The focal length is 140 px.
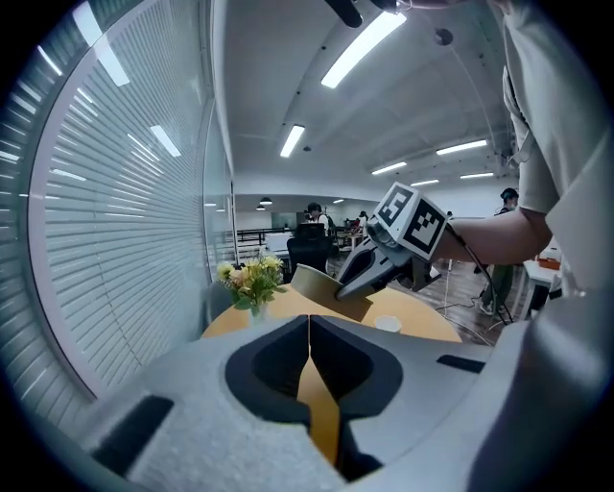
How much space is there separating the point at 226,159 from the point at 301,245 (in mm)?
2204

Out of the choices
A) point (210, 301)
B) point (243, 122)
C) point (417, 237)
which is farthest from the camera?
point (243, 122)

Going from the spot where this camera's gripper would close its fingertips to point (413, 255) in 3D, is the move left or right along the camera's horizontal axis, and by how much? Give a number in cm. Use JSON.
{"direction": "right", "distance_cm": 12.1}

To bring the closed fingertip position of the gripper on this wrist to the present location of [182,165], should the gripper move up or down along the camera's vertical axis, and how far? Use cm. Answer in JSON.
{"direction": "up", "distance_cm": 49.1}

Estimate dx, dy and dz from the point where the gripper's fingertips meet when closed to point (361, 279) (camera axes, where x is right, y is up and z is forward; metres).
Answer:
(0.068, 0.007, 0.085)

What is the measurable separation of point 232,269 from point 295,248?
122.4 cm

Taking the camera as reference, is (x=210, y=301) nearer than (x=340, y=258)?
Yes

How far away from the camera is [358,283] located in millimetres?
194

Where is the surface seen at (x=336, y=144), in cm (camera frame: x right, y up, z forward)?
(90.8, 322.3, 400.2)

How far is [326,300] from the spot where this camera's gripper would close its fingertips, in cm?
11.9

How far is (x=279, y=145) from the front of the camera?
3.88m

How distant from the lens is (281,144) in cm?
383.6

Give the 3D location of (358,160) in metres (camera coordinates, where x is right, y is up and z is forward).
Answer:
(1.963, 3.308, 4.978)

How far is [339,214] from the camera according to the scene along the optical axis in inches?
224.95

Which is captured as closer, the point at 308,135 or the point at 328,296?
the point at 328,296

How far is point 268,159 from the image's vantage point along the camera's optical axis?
13.433 ft

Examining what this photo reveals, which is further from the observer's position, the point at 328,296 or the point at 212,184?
the point at 212,184

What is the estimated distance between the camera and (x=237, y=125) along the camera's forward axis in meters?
2.72

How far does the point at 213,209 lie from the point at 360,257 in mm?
1603

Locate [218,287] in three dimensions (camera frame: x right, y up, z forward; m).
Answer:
(-0.625, -0.290, 0.903)

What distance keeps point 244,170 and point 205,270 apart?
4.05 m

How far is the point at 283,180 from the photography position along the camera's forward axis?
14.537 feet

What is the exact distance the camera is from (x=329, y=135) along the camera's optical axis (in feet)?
11.61

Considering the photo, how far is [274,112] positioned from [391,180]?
5.65m

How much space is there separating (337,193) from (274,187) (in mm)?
2273

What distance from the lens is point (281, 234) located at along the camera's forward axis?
89.28 inches

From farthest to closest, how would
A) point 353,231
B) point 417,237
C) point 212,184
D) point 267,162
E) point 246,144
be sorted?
1. point 353,231
2. point 267,162
3. point 246,144
4. point 212,184
5. point 417,237
